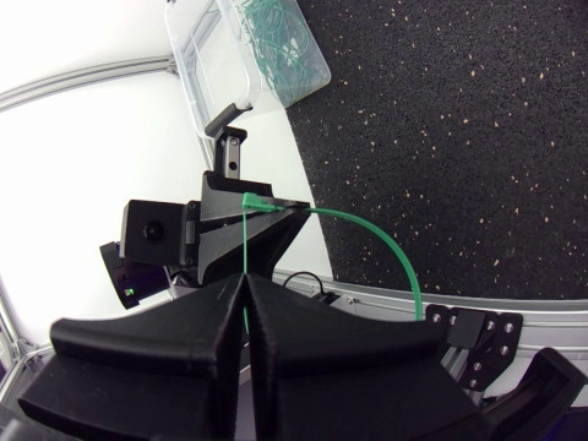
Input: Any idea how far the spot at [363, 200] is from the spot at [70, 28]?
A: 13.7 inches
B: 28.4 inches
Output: B
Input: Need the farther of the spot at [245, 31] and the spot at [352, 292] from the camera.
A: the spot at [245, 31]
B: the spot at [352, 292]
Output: B
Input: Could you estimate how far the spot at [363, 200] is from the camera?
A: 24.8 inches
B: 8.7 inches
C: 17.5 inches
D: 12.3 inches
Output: C
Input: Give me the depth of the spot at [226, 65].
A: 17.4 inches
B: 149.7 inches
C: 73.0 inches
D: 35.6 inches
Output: A
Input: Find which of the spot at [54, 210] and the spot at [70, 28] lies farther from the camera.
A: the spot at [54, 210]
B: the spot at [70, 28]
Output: A
